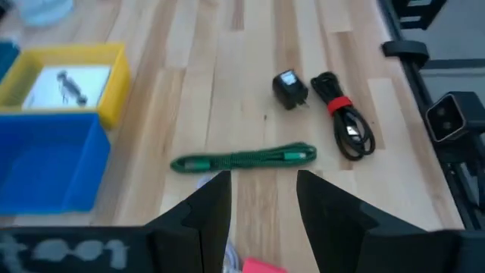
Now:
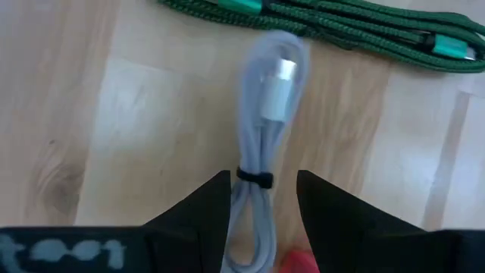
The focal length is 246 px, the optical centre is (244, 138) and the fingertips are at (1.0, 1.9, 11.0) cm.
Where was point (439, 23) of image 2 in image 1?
[285, 148]
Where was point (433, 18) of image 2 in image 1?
[281, 147]
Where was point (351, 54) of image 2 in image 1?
[253, 170]
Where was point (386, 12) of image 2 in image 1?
[261, 151]
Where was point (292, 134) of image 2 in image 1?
[237, 211]
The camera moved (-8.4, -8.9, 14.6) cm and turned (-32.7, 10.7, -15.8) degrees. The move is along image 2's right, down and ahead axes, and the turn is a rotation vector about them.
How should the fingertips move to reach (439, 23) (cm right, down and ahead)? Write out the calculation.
In image 1: (285, 148)
Lens distortion: small
Corrected for the turn = (285, 148) rotated by (32.7, -10.7, 15.8) degrees = (257, 3)
Disparity in x = 257 − 439 = -182 px
Pixels from centre = 257 − 244 = 13 px
Depth = (focal length × move right − pixels from centre × move ahead) / disparity = (246 × (-8.4) − 13 × 14.6) / (-182) = (-2066.4 − 189.8) / (-182) = -2256.2 / (-182) = 12.4 cm
Right of the camera ≈ 10.0 cm
Down from the camera ≈ -5.9 cm
From the fingertips = (right, down, depth) − fingertips = (10.0, -5.9, 12.4) − (1.0, 1.9, 11.0) = (9.0, -7.8, 1.4) cm
Between the fingers? no
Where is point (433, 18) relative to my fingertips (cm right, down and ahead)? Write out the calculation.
In image 1: (281, 147)
Lens distortion: small
Corrected for the turn = (281, 147) rotated by (32.7, -10.7, 15.8) degrees = (253, 0)
Disparity in x = 253 − 433 = -180 px
Pixels from centre = 253 − 244 = 9 px
Depth = (focal length × move right − pixels from centre × move ahead) / disparity = (246 × (-8.4) − 9 × 14.6) / (-180) = (-2066.4 − 131.4) / (-180) = -2197.8 / (-180) = 12.2 cm
Right of the camera = (x − centre x) × depth / focal length = (433 − 244) × 12.2 / 246 = 9.4 cm
Down from the camera = (y − centre y) × depth / focal length = (18 − 138) × 12.2 / 246 = -6.0 cm
From the fingertips = (right, down, depth) − fingertips = (9.4, -6.0, 12.2) − (1.0, 1.9, 11.0) = (8.4, -7.9, 1.2) cm
Between the fingers? no
